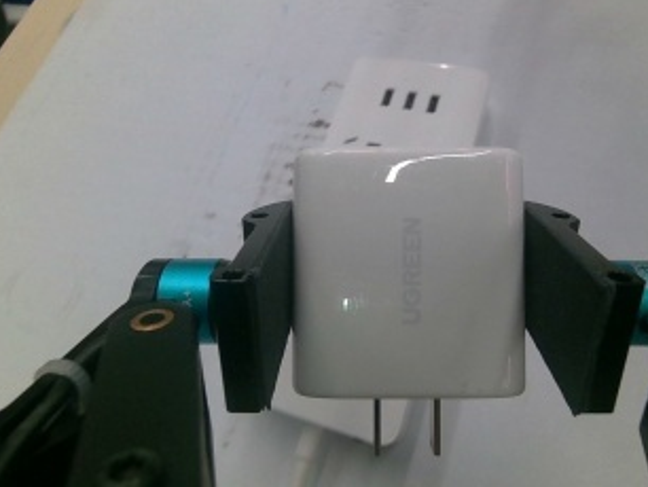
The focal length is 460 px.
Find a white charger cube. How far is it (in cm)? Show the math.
Pixel: (409, 212)
Opposite edges: (297, 272), (521, 272)
Size in the image = 521 − 297 = 224 px
Actual size ≈ 4.2 cm
Depth = focal length × actual size ÷ size in the image = 460 × 4.2 ÷ 224 = 8.6 cm
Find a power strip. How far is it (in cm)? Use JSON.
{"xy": [411, 102], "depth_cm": 27.3}
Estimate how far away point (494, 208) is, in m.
0.083
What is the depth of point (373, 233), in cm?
8.3
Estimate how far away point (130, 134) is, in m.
0.340
